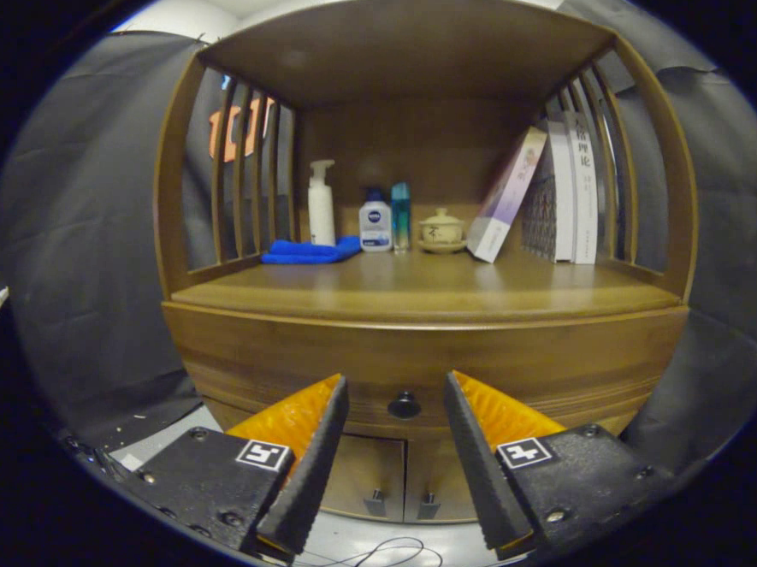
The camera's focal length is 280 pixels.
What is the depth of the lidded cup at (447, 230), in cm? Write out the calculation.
Real size: about 7.6 cm
Edge pixels: (421, 230), (465, 230)
Size in the image = 465 - 421 = 44 px
Depth = focal length * real size / size in the image = 280 * 7.6 / 44 = 48.4 cm
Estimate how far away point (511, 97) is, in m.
0.409
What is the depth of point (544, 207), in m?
0.371
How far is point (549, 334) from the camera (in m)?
0.172
